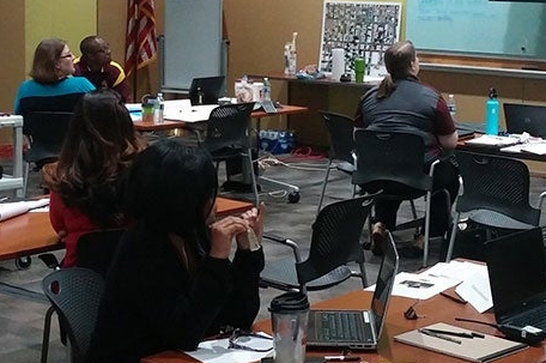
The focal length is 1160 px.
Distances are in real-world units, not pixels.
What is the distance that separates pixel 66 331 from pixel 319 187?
5.72 metres

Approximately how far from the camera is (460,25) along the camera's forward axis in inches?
383

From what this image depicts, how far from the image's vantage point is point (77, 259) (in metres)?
3.90

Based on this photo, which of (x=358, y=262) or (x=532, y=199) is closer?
(x=358, y=262)

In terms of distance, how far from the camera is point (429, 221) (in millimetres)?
6569

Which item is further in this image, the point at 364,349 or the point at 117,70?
the point at 117,70

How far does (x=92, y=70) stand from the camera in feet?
26.1

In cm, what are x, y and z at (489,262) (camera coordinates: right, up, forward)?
(60, -22, 322)

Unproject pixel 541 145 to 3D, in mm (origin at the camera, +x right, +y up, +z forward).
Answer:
(1553, 209, 6686)

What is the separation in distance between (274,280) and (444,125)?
2.20m

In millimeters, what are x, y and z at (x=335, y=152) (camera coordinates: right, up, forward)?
(400, 184, 7351)

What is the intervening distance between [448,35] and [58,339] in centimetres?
556

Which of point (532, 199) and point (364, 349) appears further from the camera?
point (532, 199)

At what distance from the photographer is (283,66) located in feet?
36.3

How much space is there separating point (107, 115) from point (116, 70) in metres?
3.99

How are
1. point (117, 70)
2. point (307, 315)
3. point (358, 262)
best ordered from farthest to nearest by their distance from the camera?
1. point (117, 70)
2. point (358, 262)
3. point (307, 315)

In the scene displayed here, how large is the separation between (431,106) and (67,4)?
5.12 meters

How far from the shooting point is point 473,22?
9.67 metres

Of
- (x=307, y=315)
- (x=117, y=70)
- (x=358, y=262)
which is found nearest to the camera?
(x=307, y=315)

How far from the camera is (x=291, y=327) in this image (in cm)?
267

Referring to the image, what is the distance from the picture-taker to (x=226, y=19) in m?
11.5

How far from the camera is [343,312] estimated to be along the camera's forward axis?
3271 mm

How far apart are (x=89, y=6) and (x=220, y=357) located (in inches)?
332
